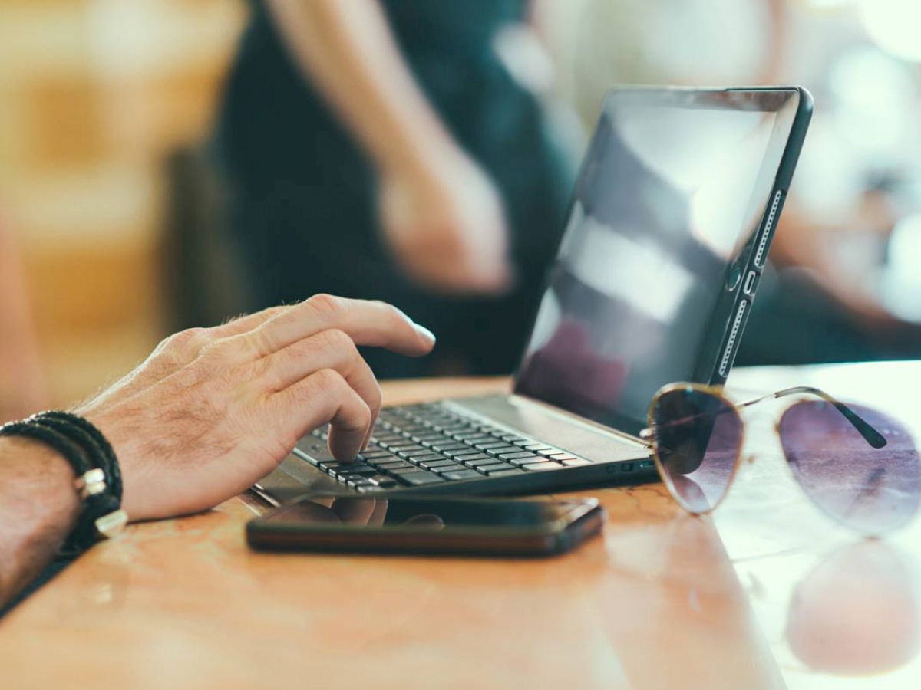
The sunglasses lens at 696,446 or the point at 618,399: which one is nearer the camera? Looks like the sunglasses lens at 696,446.
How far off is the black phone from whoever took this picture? Looks like 624 mm.
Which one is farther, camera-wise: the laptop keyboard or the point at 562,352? It's the point at 562,352.
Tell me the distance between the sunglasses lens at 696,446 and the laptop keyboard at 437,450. Around 122 mm, point to point.
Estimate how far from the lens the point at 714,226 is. About 769 mm.
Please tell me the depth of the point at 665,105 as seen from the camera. Around 870 mm.
